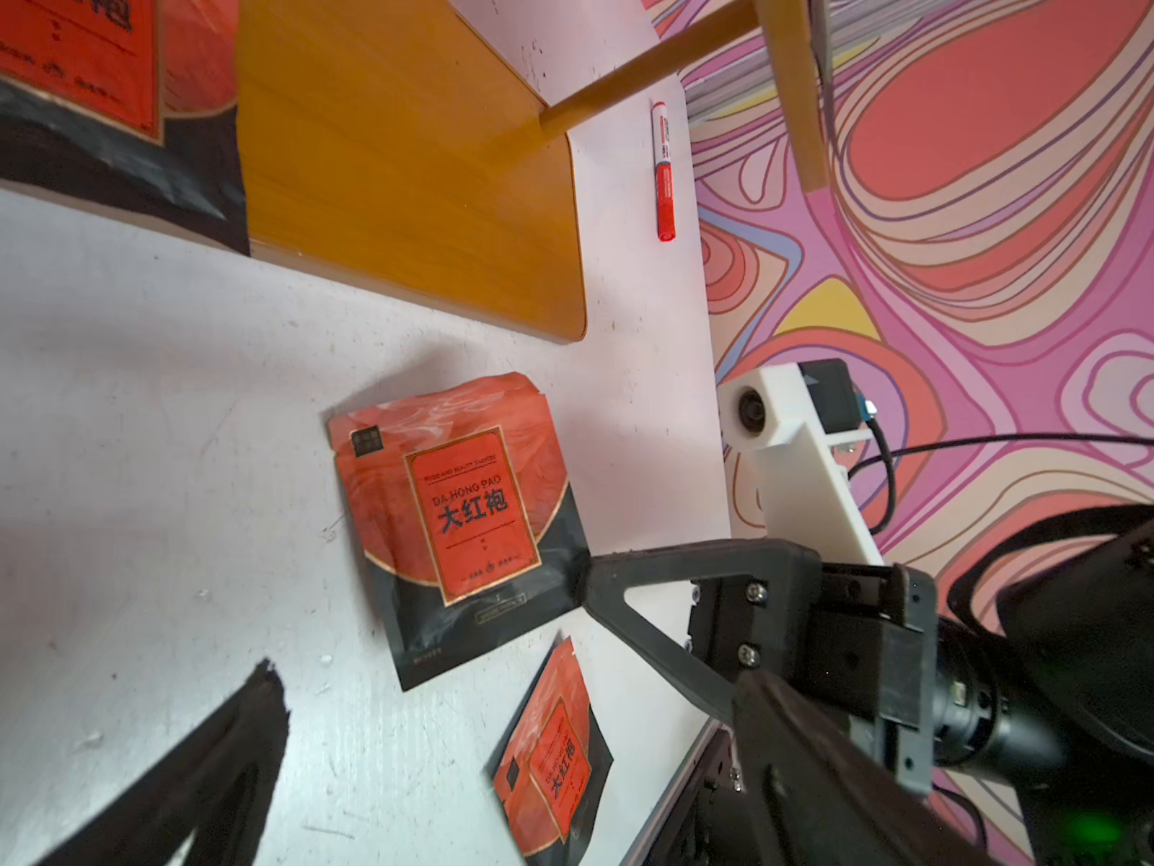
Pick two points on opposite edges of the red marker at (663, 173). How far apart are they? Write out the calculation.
True size ≈ 14.7 cm
Edge pixels: (659, 102), (667, 241)
Size in the image = sqrt((667 - 659)^2 + (241 - 102)^2) = 139 px
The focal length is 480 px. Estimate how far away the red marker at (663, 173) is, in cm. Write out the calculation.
Distance = focal length * true size / size in the image = 480 * 14.7 / 139 = 50.8 cm
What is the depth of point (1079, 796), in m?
0.19
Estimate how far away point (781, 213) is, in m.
0.65
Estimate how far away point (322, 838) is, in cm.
14.3
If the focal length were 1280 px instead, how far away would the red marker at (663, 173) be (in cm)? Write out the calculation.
Distance = focal length * true size / size in the image = 1280 * 14.7 / 139 = 135.4 cm
